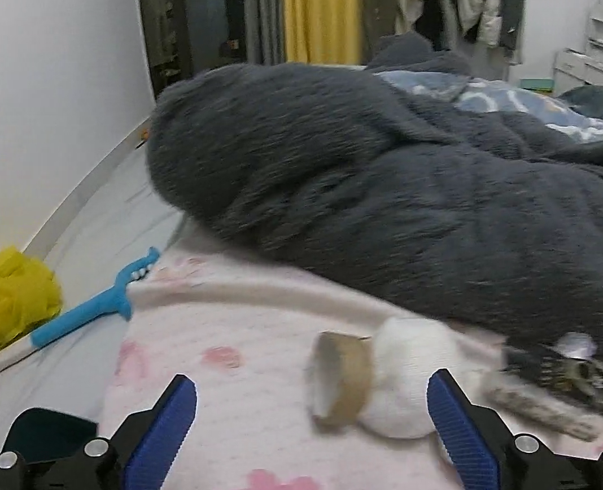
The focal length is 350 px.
Operator: Which is nearer to the camera, would you say: the spot at (348,442) or the spot at (71,55)?
Robot: spot at (348,442)
Operator: Which is nearer to the camera, would you say: the spot at (575,394) or the spot at (598,333)?
Robot: spot at (575,394)
Operator: Which is nearer to the camera, would you say: the spot at (486,294) or the spot at (328,230)?
Robot: spot at (486,294)
Operator: Give the depth of the spot at (400,172) relative to the camera. Give it in centimetres. Digits only.
Robot: 26
Operator: What is the direct line distance between the spot at (71,55) and the spot at (598,333)? Give it in centimetres. Digits only.
Robot: 184
